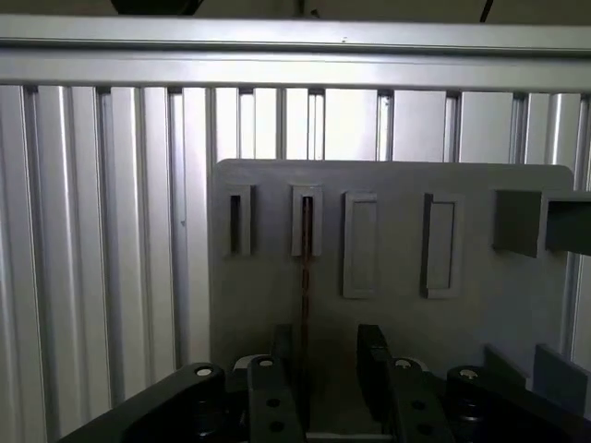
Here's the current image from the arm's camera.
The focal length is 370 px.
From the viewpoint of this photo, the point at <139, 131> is 20 cm away.
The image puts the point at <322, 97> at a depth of 21 cm.
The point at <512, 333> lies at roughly 21 cm from the camera.
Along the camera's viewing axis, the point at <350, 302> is 21 cm out.
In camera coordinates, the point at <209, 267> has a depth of 21 cm.
